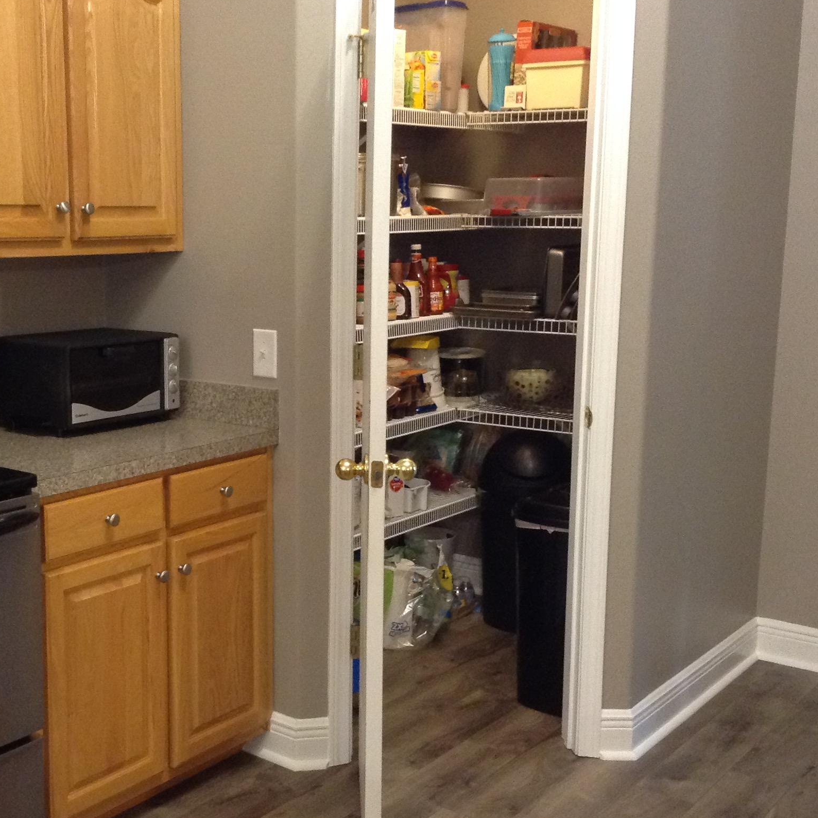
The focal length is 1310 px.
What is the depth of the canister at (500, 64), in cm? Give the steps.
Endpoints: (501, 28), (501, 108)
Physical size ≈ 26.2 cm
Size in the image = 108 - 28 = 80 px
Distance from the camera = focal length · physical size / size in the image = 1310 · 26.2 / 80 = 429.0 cm
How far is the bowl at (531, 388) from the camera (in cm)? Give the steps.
Endpoints: (506, 385), (556, 385)
Physical size ≈ 17.6 cm
Size in the image = 556 - 506 = 50 px
Distance from the camera = focal length · physical size / size in the image = 1310 · 17.6 / 50 = 461.1 cm
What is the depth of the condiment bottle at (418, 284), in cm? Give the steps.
Endpoints: (411, 244), (420, 315)
Physical size ≈ 24.0 cm
Size in the image = √((420 - 411)² + (315 - 244)²) = 72 px
Distance from the camera = focal length · physical size / size in the image = 1310 · 24.0 / 72 = 436.7 cm
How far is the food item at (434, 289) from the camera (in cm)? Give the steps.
Endpoints: (431, 256), (437, 314)
Physical size ≈ 19.9 cm
Size in the image = √((437 - 431)² + (314 - 256)²) = 58 px
Distance from the camera = focal length · physical size / size in the image = 1310 · 19.9 / 58 = 449.5 cm
